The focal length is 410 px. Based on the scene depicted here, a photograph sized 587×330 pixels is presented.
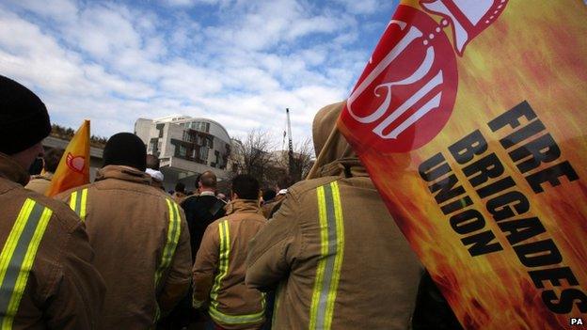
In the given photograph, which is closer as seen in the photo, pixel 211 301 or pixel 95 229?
pixel 95 229

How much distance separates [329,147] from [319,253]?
0.49m

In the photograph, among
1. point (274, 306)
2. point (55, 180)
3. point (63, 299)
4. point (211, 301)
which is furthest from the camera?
point (211, 301)

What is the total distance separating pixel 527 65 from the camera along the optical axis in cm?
111

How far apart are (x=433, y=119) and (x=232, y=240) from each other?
2728mm

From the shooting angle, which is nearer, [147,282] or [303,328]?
[303,328]

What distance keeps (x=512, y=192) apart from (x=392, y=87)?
1.62ft

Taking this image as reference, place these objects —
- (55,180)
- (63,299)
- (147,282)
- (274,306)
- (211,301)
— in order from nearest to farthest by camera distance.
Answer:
(63,299) → (274,306) → (147,282) → (55,180) → (211,301)

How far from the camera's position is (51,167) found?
3982 mm

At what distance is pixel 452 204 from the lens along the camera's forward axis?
1.24 m

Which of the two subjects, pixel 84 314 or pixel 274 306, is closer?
pixel 84 314

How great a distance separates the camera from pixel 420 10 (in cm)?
132

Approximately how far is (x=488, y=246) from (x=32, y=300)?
1.43 meters

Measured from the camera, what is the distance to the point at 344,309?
1.69 metres

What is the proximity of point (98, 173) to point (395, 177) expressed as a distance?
2150mm

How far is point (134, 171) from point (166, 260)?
63cm

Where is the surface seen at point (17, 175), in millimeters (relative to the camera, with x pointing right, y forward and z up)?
(-1003, 1477, -38)

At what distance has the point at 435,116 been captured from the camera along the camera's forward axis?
4.18ft

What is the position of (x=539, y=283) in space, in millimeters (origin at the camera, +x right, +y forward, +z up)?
(665, 1100, -321)

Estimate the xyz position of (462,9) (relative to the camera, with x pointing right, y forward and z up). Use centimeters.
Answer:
(52, 125, 48)

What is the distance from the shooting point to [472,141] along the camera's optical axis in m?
1.21

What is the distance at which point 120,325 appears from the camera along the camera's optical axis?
92.8 inches

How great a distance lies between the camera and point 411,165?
4.33 feet
